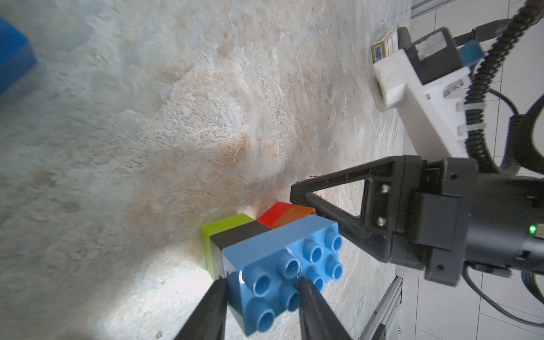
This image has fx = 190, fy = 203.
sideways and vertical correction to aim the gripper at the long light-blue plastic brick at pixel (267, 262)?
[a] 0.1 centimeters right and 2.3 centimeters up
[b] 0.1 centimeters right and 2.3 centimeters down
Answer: [a] 0.1 centimeters right and 2.3 centimeters up
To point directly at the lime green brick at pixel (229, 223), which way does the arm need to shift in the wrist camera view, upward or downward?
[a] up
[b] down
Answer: [a] up
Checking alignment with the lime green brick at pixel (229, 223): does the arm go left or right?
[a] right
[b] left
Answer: [b] left
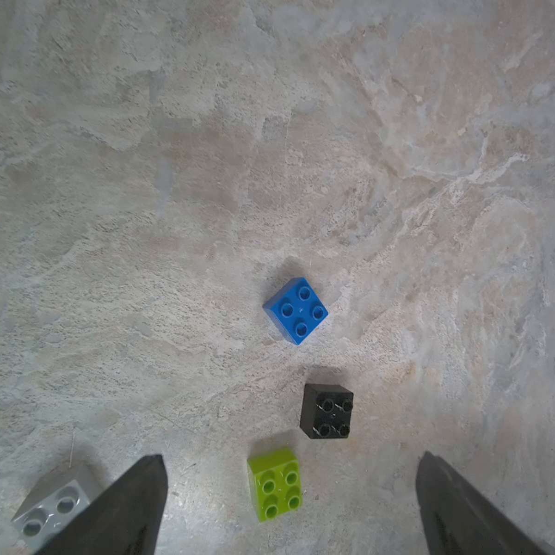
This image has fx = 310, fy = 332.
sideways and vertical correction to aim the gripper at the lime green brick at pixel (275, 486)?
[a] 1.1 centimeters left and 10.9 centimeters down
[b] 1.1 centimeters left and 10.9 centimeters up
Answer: [a] 1.1 centimeters left and 10.9 centimeters down
